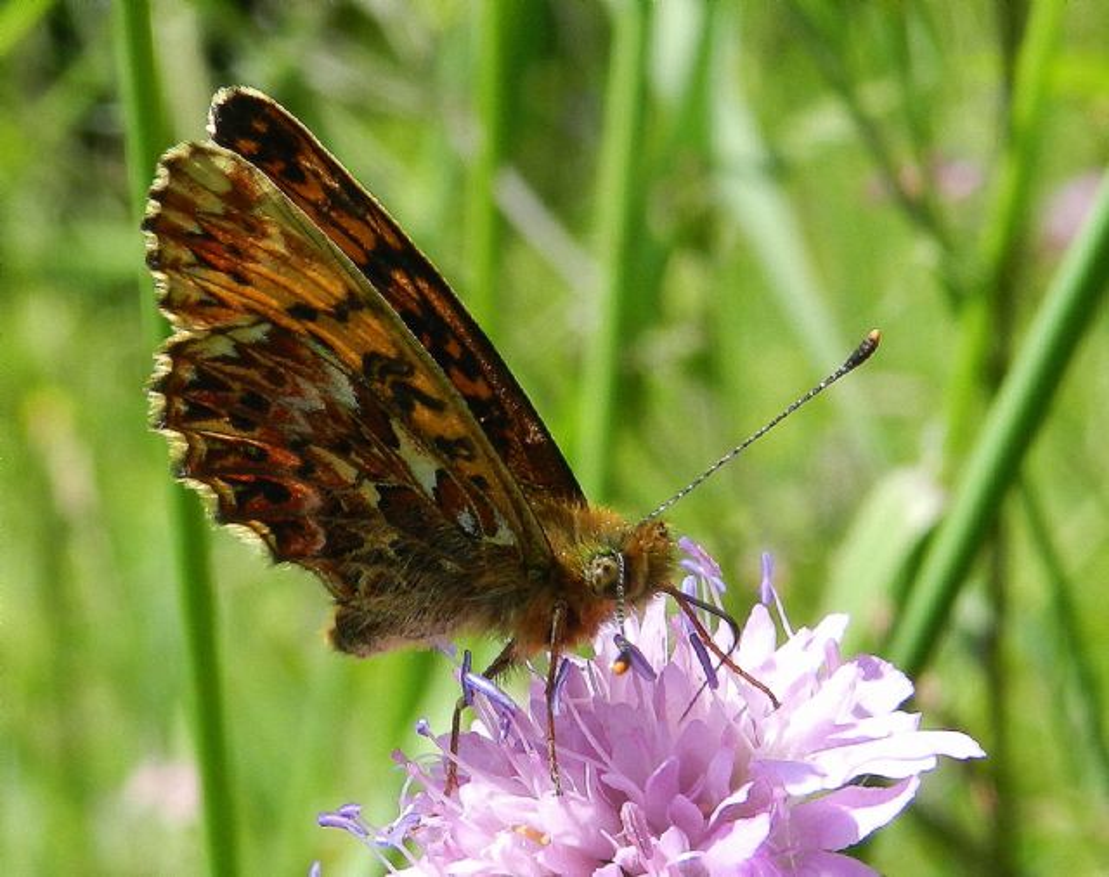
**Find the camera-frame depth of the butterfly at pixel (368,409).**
0.093 metres

